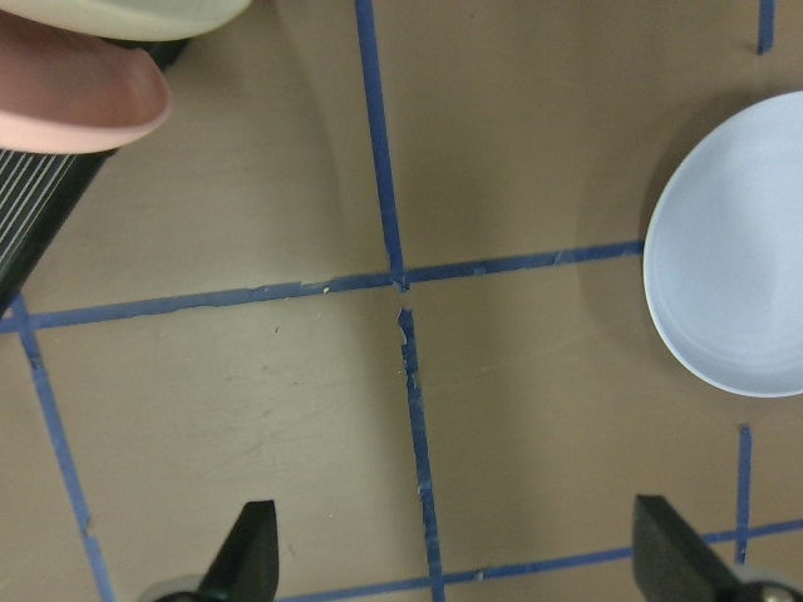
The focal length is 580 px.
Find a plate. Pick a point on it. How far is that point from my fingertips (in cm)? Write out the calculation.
Where the fingertips would meet: at (449, 511), depth ≈ 16.0 cm
Plate: at (723, 245), depth ≈ 38.7 cm
Forward = object depth − fingertip depth = 38.7 − 16.0 = 22.7 cm
Right of the fingertips ≈ 19.9 cm
Down from the fingertips ≈ -9.6 cm
Distance = √(forward² + right² + down²) = √(22.7² + 19.9² + (-9.6)²) = 31.7 cm
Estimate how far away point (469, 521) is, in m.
0.431
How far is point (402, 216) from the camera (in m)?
0.369
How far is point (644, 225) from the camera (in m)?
0.384
